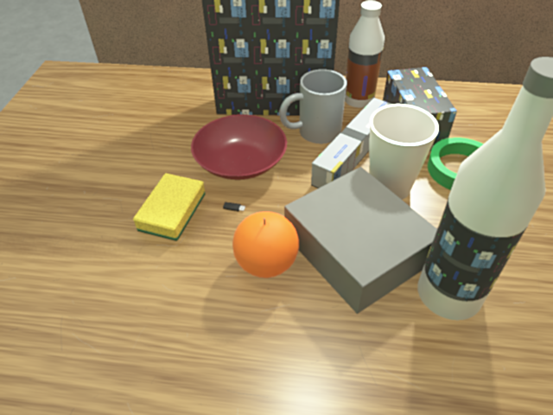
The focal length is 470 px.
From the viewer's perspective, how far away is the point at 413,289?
0.574 metres

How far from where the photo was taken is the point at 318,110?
71.9 centimetres

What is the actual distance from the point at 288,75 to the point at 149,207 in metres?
0.310

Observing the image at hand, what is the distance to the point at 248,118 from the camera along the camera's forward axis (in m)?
0.759

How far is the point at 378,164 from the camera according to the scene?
0.632 metres

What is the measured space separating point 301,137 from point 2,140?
1.626 ft

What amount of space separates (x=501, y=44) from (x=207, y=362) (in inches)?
37.00

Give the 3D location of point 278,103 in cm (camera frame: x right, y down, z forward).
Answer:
(0.4, -17.6, 79.9)

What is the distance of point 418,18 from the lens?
102.3 centimetres

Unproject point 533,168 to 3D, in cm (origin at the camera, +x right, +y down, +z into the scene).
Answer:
(21.5, -3.3, 39.5)

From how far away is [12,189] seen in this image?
70.3 cm

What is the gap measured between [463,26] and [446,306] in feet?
2.412

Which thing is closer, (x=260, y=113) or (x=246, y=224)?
(x=246, y=224)

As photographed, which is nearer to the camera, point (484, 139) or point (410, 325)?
point (410, 325)

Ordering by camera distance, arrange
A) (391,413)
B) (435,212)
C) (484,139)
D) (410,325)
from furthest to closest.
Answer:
(484,139) > (435,212) > (410,325) > (391,413)

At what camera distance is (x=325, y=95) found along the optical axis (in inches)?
27.49

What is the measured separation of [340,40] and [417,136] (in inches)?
20.26

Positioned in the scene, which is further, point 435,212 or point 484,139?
point 484,139

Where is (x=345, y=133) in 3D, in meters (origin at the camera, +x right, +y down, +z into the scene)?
(0.103, -0.111, 0.710)

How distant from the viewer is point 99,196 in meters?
0.690

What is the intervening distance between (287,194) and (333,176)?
0.073 metres

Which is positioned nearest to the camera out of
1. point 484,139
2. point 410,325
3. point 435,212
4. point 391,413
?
point 391,413

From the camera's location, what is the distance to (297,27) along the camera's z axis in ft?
2.298
